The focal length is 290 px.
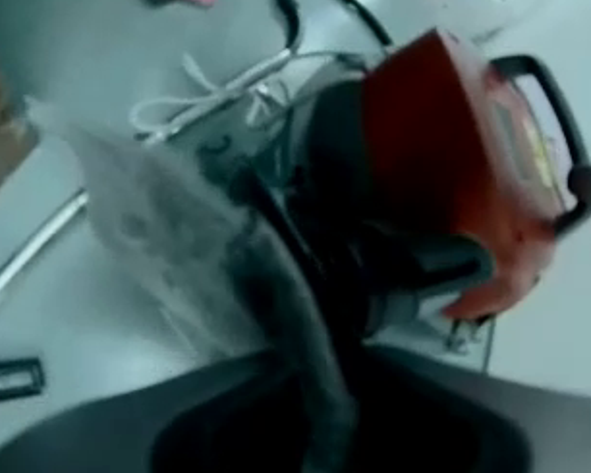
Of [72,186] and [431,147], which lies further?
[72,186]

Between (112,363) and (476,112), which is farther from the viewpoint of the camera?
(112,363)

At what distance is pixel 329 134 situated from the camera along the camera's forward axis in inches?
7.30

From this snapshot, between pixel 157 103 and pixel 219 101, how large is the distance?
0.365 ft

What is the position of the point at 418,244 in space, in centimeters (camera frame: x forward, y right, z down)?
(12.0, 5.3, 0.4)

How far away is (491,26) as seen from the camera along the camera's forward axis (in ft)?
5.791

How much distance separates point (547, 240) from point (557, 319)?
0.805m

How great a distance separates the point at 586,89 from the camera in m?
0.826

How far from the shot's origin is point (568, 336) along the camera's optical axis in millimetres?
589

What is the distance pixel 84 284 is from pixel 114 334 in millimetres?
84

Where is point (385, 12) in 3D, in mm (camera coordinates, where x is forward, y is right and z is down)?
(895, 333, -865)

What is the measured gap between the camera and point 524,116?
0.622 ft

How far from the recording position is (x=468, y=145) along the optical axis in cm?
11.7

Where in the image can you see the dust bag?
(282, 323)

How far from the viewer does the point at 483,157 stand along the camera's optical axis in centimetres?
11.3

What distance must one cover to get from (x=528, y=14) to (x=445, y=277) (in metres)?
2.912

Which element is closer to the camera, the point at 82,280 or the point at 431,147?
the point at 431,147

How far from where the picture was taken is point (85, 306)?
1.242ft
